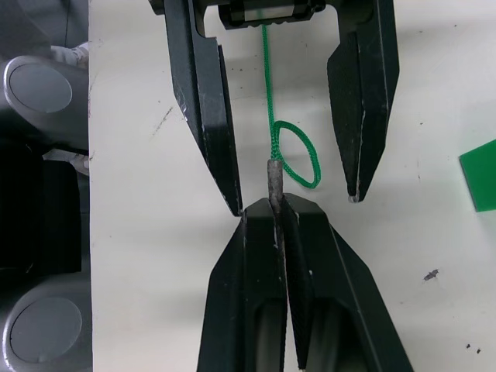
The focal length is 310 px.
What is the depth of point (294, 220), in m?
0.081
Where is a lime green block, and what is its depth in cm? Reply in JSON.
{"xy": [477, 162], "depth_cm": 13.8}
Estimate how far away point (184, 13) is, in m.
0.092
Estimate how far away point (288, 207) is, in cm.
9.1
